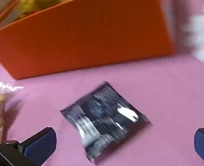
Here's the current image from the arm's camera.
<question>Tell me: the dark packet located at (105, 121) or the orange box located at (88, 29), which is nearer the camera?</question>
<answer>The closer one is the dark packet.</answer>
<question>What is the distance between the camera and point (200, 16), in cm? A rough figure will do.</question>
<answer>Maybe 27 cm.</answer>
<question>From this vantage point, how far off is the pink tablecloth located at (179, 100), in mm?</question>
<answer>That's 199 mm.</answer>
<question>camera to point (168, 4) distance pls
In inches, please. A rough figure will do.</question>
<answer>It's about 10 in away.</answer>
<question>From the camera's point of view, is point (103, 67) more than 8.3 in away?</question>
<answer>Yes.</answer>
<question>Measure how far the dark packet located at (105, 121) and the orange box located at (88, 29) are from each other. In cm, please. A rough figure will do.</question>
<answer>My estimate is 11 cm.</answer>
